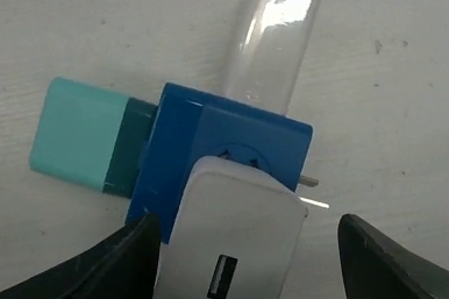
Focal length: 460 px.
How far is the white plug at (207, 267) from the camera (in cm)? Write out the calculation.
Actual size ~ 3.1 cm
Endpoints: (166, 254), (280, 291)
Size in pixels = sqrt((280 - 166)**2 + (291 - 254)**2) = 120 px
Distance = focal length * actual size / size in pixels = 460 * 3.1 / 120 = 11.9 cm
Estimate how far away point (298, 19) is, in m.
0.23
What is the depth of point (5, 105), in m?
0.21
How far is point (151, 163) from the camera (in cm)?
16.4
